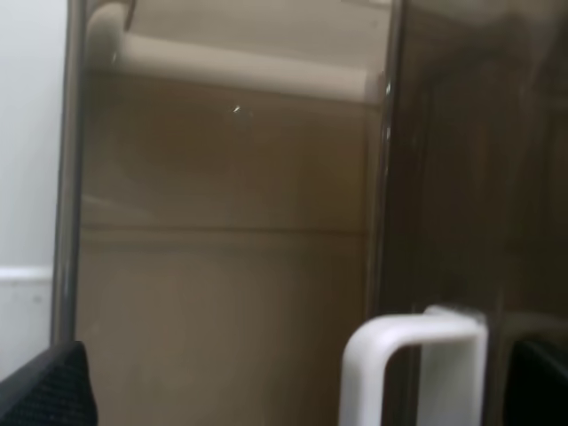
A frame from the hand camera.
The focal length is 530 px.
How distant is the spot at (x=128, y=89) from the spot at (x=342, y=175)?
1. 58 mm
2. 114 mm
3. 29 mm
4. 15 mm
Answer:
2
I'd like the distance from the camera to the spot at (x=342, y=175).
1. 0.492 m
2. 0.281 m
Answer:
2
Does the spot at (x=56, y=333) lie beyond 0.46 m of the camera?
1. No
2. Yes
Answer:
1
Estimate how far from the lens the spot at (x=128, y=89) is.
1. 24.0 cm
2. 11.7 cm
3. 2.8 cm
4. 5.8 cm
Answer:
1
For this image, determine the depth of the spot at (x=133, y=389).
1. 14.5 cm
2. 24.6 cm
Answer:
2
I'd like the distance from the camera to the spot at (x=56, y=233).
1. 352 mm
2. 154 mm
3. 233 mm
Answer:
3
